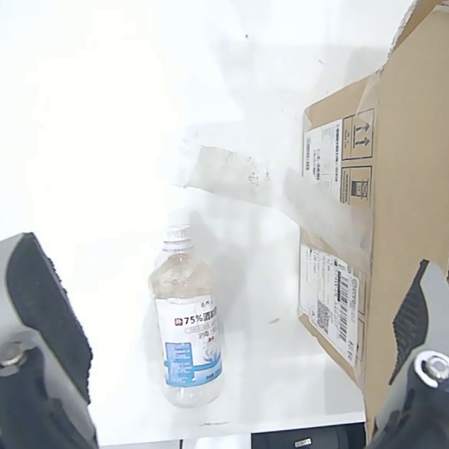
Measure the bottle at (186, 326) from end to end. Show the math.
Real size ≈ 18.3 cm
Edge pixels: (174, 225), (196, 406)
Size in the image = √((196 - 174)² + (406 - 225)²) = 182 px
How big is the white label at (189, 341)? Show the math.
Real size ≈ 8.8 cm
Edge pixels: (184, 299), (196, 386)
Size in the image = √((196 - 184)² + (386 - 299)²) = 88 px
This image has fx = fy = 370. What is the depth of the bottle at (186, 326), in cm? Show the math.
Depth = focal length · real size / size in the image = 370 · 18.3 / 182 = 37.2 cm
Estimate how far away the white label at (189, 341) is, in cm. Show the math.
Depth = focal length · real size / size in the image = 370 · 8.8 / 88 = 37.0 cm
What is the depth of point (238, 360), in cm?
43.6
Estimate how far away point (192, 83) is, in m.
0.365
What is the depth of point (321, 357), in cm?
45.1
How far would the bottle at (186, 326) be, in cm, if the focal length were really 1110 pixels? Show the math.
Depth = focal length · real size / size in the image = 1110 · 18.3 / 182 = 111.6 cm
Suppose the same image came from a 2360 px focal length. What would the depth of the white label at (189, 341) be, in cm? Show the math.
Depth = focal length · real size / size in the image = 2360 · 8.8 / 88 = 236.0 cm
